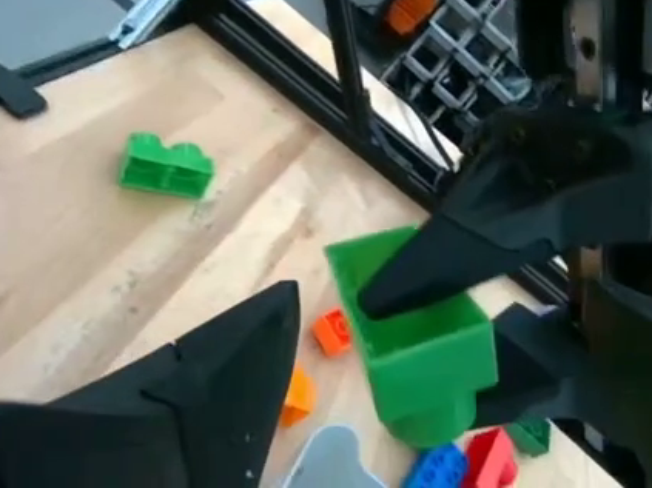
(1) Using a heat-style depth colormap where near is light and far is dark, would the green brick seen at (426, 348) or the blue brick seen at (446, 462) be the lighter patch? Select the green brick seen at (426, 348) or the blue brick seen at (446, 462).
(A) the blue brick
(B) the green brick
Solution: (B)
(2) With sorted(objs, key=lambda o: -o.x), would the blue brick seen at (446, 462) appear before or after a detection at the image's centre column?
(A) after
(B) before
Solution: (B)
(3) To move the blue brick seen at (446, 462) to the centre of the picture, should it be slid left or right?
(A) right
(B) left
Solution: (B)
